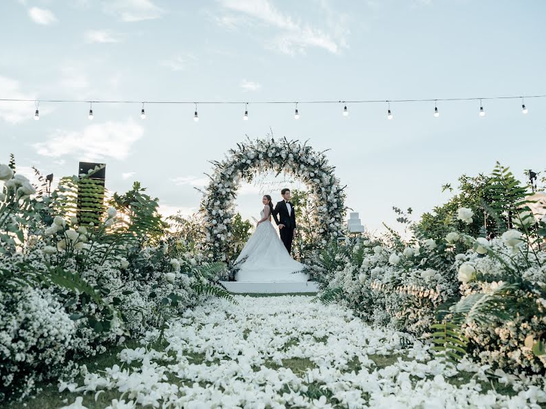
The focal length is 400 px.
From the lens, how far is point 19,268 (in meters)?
2.08

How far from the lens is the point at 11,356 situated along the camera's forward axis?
191 cm

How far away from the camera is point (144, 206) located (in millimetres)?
3207

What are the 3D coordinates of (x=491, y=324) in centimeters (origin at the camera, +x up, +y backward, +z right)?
(-71, -232, 128)

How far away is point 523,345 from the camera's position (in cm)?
214

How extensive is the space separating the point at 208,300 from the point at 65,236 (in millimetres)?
3663

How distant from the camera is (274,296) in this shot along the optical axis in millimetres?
8423

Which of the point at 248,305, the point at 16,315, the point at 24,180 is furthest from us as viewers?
the point at 248,305

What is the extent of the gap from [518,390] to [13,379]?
268 cm

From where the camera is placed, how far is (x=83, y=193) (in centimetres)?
356

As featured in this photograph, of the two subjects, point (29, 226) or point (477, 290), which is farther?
point (29, 226)

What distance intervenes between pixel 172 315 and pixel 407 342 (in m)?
2.81

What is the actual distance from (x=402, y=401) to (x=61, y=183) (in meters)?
3.18

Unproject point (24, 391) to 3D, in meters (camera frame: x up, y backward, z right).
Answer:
(-0.94, -2.04, -1.25)

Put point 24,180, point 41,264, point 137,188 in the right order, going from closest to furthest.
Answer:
point 24,180 < point 41,264 < point 137,188

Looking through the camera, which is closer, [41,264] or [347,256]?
[41,264]

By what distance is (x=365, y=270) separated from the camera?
489 centimetres

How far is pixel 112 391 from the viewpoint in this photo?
226 cm

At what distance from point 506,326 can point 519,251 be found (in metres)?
0.57

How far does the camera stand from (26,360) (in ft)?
6.70

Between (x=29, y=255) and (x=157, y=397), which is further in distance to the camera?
(x=29, y=255)

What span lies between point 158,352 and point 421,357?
1.97 metres

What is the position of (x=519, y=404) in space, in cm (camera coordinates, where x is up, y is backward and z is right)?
(-97, -191, 119)
